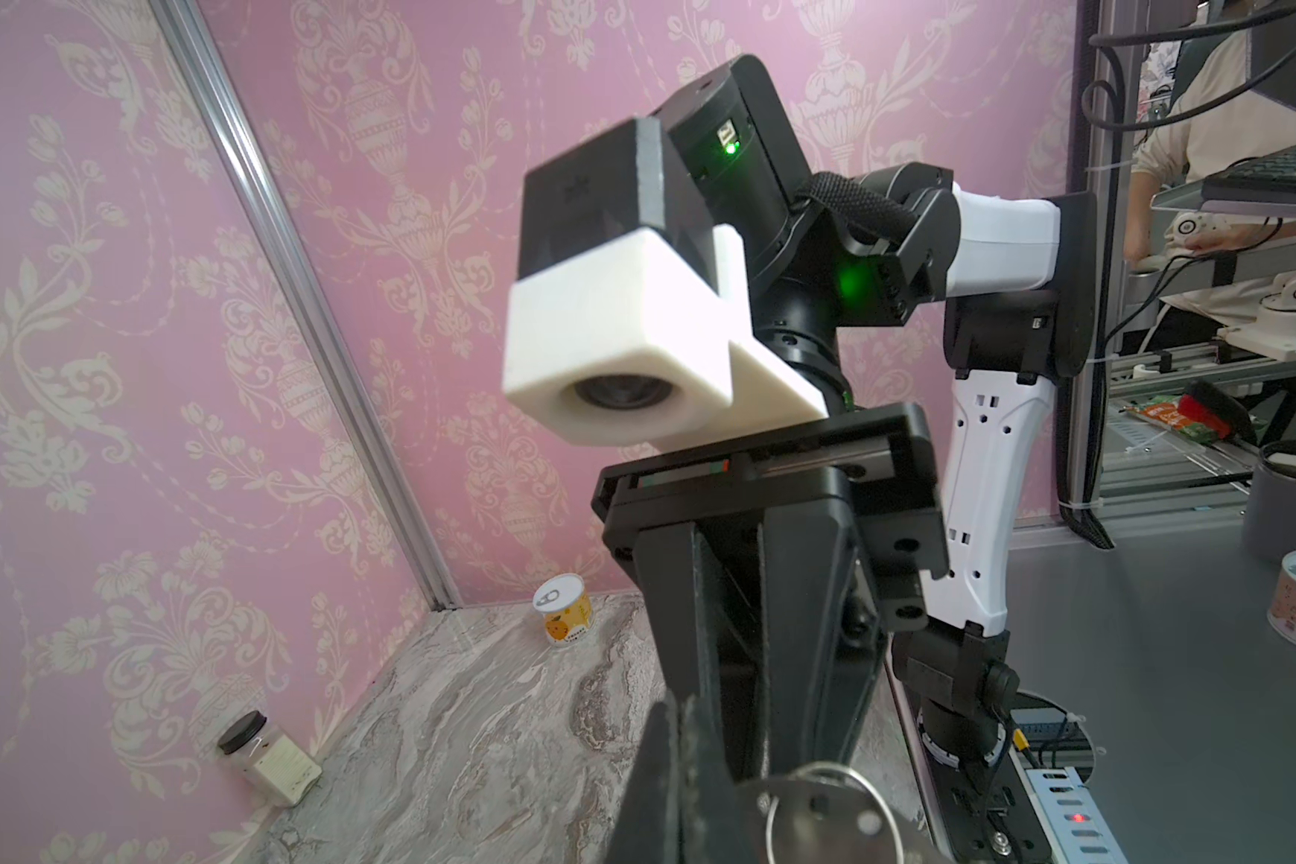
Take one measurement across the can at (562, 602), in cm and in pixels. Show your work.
True size ≈ 8.8 cm
Endpoints: (551, 578), (578, 637)
Size in pixels = √((578 - 551)² + (637 - 578)²) = 65 px
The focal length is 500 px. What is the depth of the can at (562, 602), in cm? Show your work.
Depth = focal length × true size / size in pixels = 500 × 8.8 / 65 = 67.7 cm
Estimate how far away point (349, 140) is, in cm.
64.8
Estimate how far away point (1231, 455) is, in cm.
73.1
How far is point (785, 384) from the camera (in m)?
0.126
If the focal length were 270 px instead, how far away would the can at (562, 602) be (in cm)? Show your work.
Depth = focal length × true size / size in pixels = 270 × 8.8 / 65 = 36.6 cm
